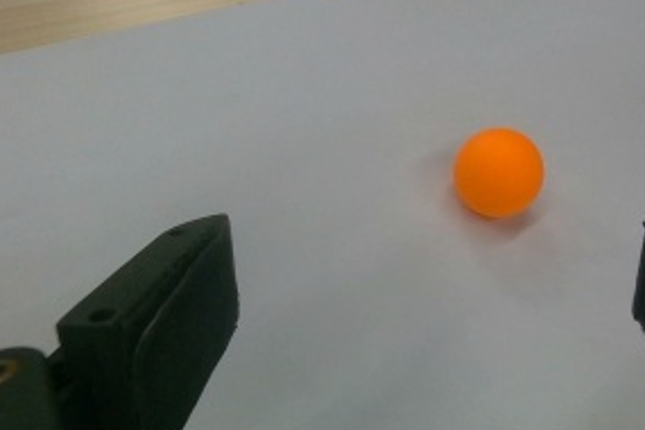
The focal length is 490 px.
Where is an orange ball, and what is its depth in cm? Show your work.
Location: (499, 166)
Edges: (453, 172), (544, 172)
Size in the image = 544 - 453 = 91 px
Actual size ≈ 3.8 cm
Depth = focal length · actual size / size in the image = 490 · 3.8 / 91 = 20.5 cm
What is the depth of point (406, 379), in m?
0.174
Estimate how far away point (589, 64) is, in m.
0.317
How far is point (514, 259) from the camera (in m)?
0.213
